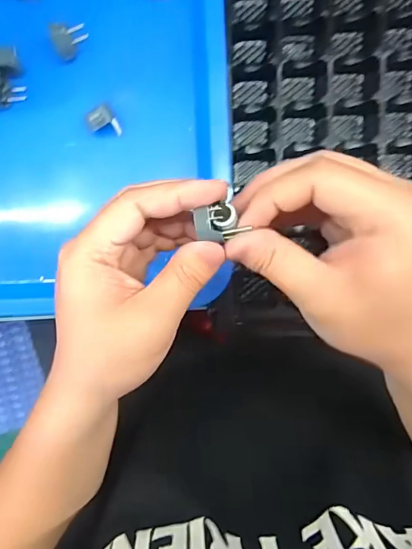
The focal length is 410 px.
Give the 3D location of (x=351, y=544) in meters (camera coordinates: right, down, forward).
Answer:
(0.078, 0.150, 0.246)

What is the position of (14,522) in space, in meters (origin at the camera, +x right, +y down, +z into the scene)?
(-0.133, 0.171, 0.270)

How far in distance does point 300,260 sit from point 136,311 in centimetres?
8.7

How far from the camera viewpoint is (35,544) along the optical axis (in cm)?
27.4

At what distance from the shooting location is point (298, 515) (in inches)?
11.25

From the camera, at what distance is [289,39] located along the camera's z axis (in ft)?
1.147

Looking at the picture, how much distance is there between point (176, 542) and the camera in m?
0.254

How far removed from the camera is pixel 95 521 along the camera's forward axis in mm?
287

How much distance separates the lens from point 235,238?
22.3 centimetres

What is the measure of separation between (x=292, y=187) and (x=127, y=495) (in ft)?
0.815

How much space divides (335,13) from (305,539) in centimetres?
36.4

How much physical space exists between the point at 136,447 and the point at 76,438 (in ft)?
0.281

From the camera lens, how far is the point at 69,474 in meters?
0.276

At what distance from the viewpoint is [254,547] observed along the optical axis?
267mm

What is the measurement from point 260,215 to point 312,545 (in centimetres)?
20.3

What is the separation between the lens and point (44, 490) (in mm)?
273

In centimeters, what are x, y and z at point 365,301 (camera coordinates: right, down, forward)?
(7.3, 1.2, 20.9)
